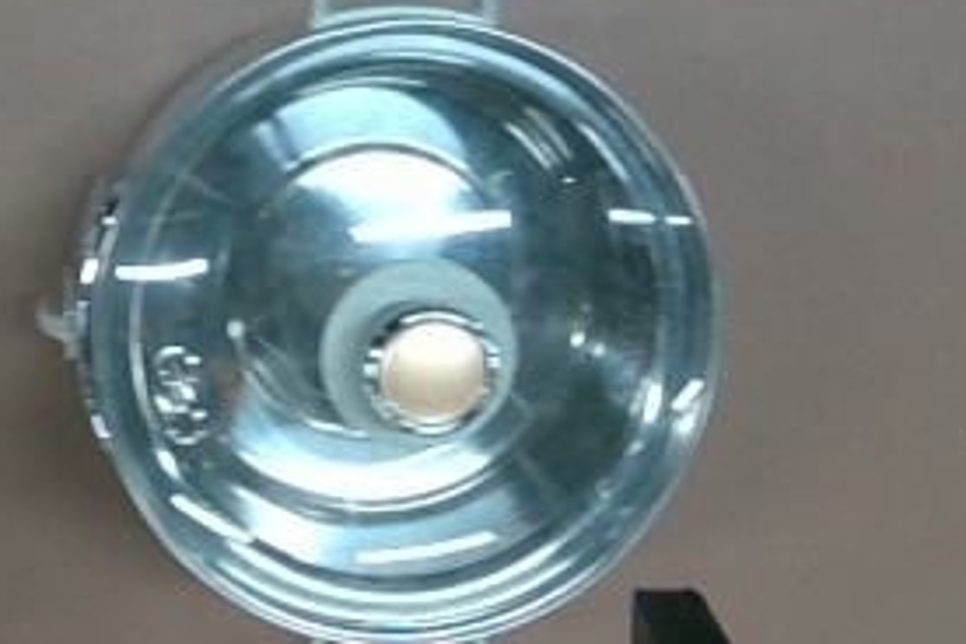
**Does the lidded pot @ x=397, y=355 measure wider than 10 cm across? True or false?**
True.

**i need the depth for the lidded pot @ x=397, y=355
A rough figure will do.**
About 0.47 m.

